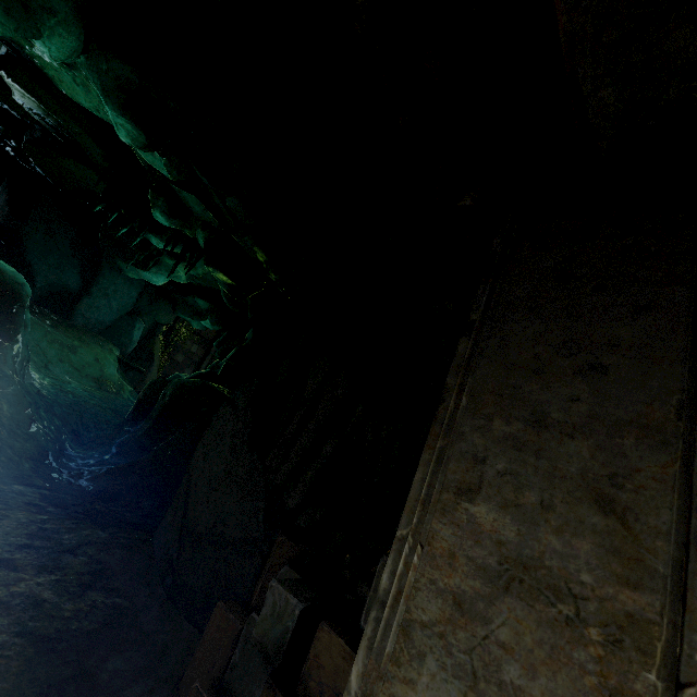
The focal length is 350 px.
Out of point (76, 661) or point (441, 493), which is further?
point (76, 661)

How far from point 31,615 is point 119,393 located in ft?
61.7

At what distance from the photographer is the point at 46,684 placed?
2426mm

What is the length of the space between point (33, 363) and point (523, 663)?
1906cm

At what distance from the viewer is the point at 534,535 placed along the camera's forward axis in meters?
0.80

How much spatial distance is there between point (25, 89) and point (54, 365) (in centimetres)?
1070

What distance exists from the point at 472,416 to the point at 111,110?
36.0ft

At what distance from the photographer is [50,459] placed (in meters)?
7.83

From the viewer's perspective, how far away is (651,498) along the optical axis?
0.71 metres

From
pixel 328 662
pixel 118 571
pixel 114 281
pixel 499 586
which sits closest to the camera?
pixel 499 586

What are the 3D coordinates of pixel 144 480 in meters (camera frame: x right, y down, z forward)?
(-4.51, 2.92, 7.70)

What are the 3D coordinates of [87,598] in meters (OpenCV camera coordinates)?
(-2.60, 2.50, 3.48)

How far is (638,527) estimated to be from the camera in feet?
2.31

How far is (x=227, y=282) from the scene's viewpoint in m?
15.3

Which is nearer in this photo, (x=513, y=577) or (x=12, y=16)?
(x=513, y=577)

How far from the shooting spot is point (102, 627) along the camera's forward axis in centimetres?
318

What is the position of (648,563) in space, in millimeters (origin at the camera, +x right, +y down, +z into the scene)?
(577, 413, 670)

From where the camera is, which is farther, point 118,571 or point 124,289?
point 124,289

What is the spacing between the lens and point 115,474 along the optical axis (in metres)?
7.75

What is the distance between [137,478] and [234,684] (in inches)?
265

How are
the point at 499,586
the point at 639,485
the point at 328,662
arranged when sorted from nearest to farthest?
the point at 639,485 < the point at 499,586 < the point at 328,662

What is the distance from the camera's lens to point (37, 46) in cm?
757

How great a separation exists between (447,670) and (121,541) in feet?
17.6
